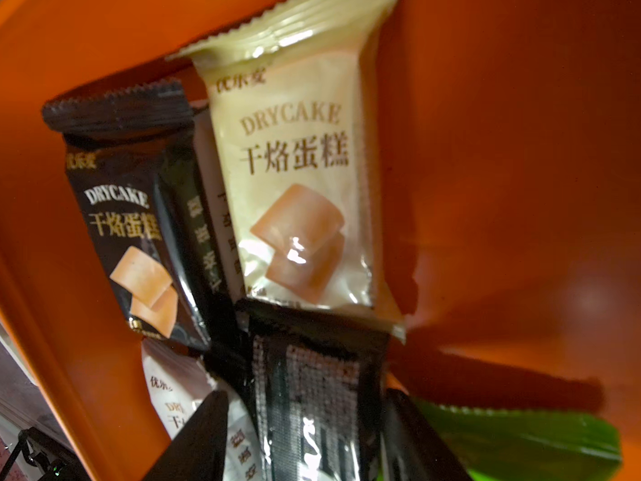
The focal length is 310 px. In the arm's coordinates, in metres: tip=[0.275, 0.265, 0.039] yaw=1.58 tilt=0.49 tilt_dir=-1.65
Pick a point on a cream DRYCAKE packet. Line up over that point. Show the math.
Cream DRYCAKE packet: at (296, 182)
Spot straight below the gripper: (303, 410)
Gap right in the picture ≈ -0.006 m
Gap up in the picture ≈ 0.065 m
Picture right, in the arm's axes = (cos(yaw), sin(yaw)) = (cos(1.58), sin(1.58)) = (-0.009, 1.000)
Picture up, in the arm's axes = (-sin(yaw), cos(yaw)) = (-1.000, -0.009)
Move = gap right * picture right + gap up * picture up = -0.006 * (-0.009, 1.000) + 0.065 * (-1.000, -0.009) = (-0.065, -0.007) m
Goal = tip + move = (0.275, 0.265) + (-0.065, -0.007) = (0.210, 0.258) m
Length of the move = sqrt((-0.065)^2 + (-0.007)^2) = 0.065 m
Lined up before the move (within 0.02 m)? 0.065 >= 0.02, so no
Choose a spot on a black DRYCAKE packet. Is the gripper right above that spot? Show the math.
Black DRYCAKE packet: at (125, 215)
Spot straight below the gripper: (303, 410)
Gap right in the picture ≈ -0.054 m
Gap up in the picture ≈ 0.054 m
Picture right, in the arm's axes = (cos(yaw), sin(yaw)) = (cos(1.58), sin(1.58)) = (-0.009, 1.000)
Picture up, in the arm's axes = (-sin(yaw), cos(yaw)) = (-1.000, -0.009)
Move = gap right * picture right + gap up * picture up = -0.054 * (-0.009, 1.000) + 0.054 * (-1.000, -0.009) = (-0.054, -0.054) m
Goal = tip + move = (0.275, 0.265) + (-0.054, -0.054) = (0.221, 0.211) m
Length of the move = sqrt((-0.054)^2 + (-0.054)^2) = 0.076 m
Lined up (within 0.02 m)? 0.076 >= 0.02, so no
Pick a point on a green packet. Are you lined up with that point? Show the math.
Green packet: at (531, 455)
Spot straight below the gripper: (303, 410)
Gap right in the picture ≈ 0.060 m
Gap up in the picture ≈ 0.004 m
Picture right, in the arm's axes = (cos(yaw), sin(yaw)) = (cos(1.58), sin(1.58)) = (-0.009, 1.000)
Picture up, in the arm's axes = (-sin(yaw), cos(yaw)) = (-1.000, -0.009)
Move = gap right * picture right + gap up * picture up = 0.060 * (-0.009, 1.000) + 0.004 * (-1.000, -0.009) = (-0.005, 0.060) m
Goal = tip + move = (0.275, 0.265) + (-0.005, 0.060) = (0.270, 0.325) m
Length of the move = sqrt((-0.005)^2 + 0.060^2) = 0.060 m
Lined up (within 0.02 m)? 0.060 >= 0.02, so no
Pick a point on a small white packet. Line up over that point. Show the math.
Small white packet: at (172, 395)
Spot straight below the gripper: (303, 410)
Gap right in the picture ≈ -0.050 m
Gap up in the picture ≈ -0.013 m (as if seen from straight overhead; perspective puts the point's pixel above the landing spot)
Picture right, in the arm's axes = (cos(yaw), sin(yaw)) = (cos(1.58), sin(1.58)) = (-0.009, 1.000)
Picture up, in the arm's axes = (-sin(yaw), cos(yaw)) = (-1.000, -0.009)
Move = gap right * picture right + gap up * picture up = -0.050 * (-0.009, 1.000) + (-0.013) * (-1.000, -0.009) = (0.013, -0.050) m
Goal = tip + move = (0.275, 0.265) + (0.013, -0.050) = (0.288, 0.215) m
Length of the move = sqrt(0.013^2 + (-0.050)^2) = 0.052 m
Lined up before the move (within 0.02 m)? 0.052 >= 0.02, so no
